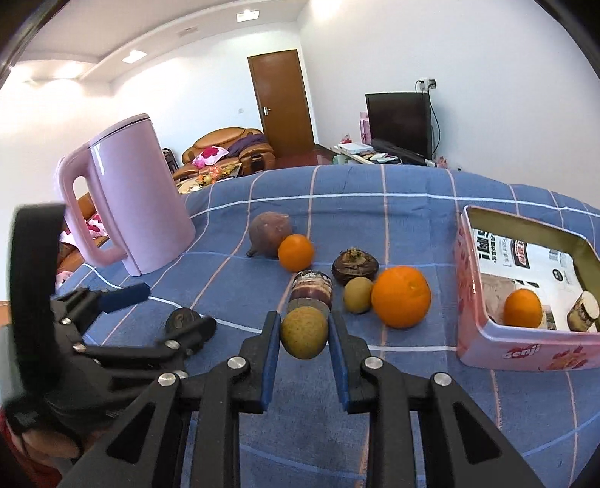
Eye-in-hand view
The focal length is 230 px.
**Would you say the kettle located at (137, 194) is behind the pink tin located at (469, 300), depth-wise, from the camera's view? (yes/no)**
Yes.

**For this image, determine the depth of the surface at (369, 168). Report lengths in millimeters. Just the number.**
280

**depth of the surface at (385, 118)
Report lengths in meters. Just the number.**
1.560

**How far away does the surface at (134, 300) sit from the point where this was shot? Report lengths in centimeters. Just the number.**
17.2

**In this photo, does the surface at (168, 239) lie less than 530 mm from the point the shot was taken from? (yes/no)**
Yes.

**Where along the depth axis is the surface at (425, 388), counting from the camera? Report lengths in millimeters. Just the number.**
59

